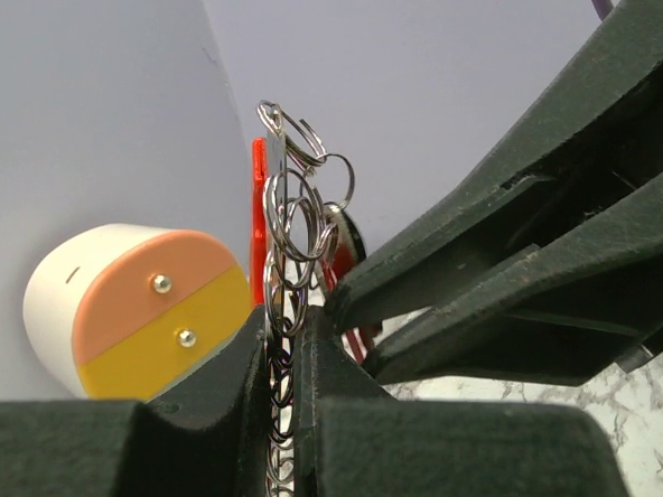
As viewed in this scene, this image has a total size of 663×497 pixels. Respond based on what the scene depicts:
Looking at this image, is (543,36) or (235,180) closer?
(543,36)

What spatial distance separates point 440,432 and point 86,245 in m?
0.605

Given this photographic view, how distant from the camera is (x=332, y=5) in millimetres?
735

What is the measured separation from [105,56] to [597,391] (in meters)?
0.750

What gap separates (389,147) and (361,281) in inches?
28.09

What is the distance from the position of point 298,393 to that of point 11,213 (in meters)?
0.625

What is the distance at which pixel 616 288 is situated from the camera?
12.8cm

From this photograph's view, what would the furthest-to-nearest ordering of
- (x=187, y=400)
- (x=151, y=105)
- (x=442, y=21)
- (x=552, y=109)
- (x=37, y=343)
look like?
(x=151, y=105)
(x=442, y=21)
(x=37, y=343)
(x=552, y=109)
(x=187, y=400)

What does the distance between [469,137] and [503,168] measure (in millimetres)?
651

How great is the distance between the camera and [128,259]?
50.0 cm

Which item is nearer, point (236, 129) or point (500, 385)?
point (500, 385)

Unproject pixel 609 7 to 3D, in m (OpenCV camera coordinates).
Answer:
(0.326, -0.283, 0.581)

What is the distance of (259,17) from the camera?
0.799 m

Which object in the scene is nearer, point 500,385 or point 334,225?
point 334,225

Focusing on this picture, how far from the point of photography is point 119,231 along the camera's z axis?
58.5 cm

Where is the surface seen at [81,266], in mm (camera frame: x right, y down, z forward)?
(-275, 20, 519)

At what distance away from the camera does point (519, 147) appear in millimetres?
123

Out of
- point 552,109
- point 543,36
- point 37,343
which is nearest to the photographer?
point 552,109

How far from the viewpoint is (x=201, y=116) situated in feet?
2.736

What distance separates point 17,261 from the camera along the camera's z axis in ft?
1.908

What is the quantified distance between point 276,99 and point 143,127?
0.792 feet

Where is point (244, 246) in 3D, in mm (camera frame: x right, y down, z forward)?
(-173, -3, 958)

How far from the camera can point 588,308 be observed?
0.126 metres
